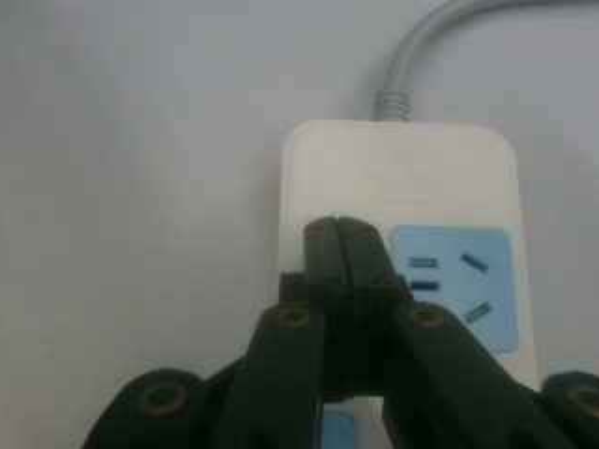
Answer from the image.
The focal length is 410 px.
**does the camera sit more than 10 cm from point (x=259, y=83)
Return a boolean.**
true

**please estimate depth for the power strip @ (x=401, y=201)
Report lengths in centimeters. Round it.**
I'd say 12 cm.

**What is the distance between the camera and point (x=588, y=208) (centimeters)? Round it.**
Its depth is about 15 cm.

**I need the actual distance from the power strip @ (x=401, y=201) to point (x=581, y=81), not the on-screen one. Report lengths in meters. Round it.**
Around 0.11 m.

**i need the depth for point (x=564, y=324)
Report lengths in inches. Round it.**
Around 6 in.

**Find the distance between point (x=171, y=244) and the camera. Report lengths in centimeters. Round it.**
It's about 14 cm away.

